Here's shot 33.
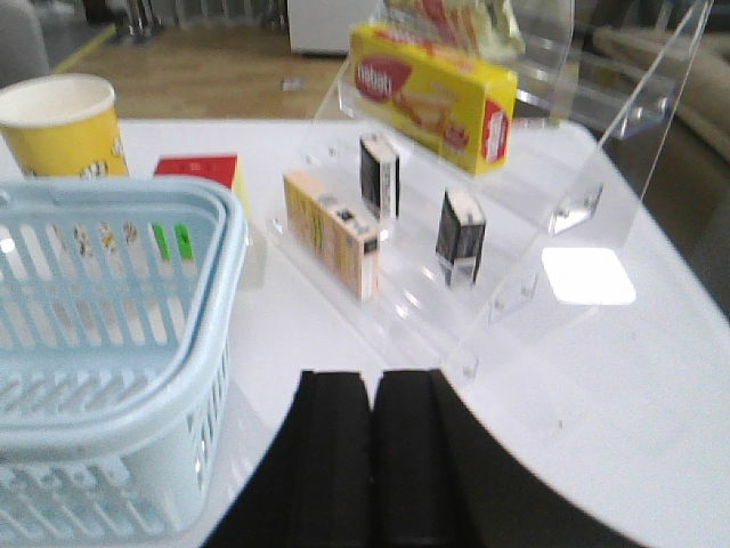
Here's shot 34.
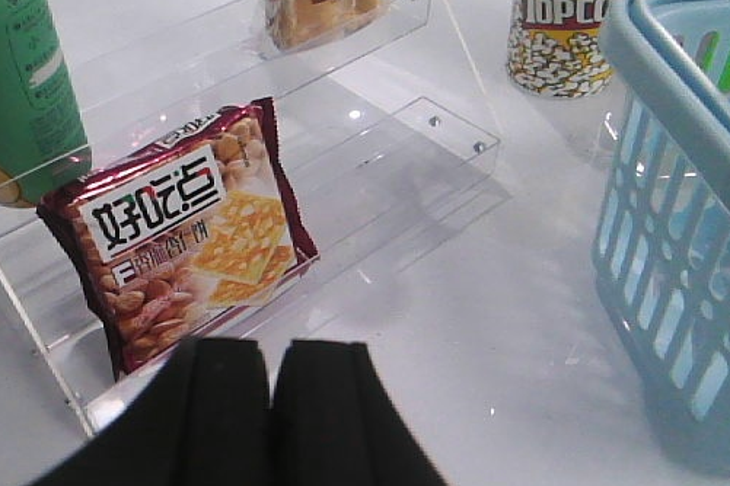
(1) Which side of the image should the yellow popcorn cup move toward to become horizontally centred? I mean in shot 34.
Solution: left
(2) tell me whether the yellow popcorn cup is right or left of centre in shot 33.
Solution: left
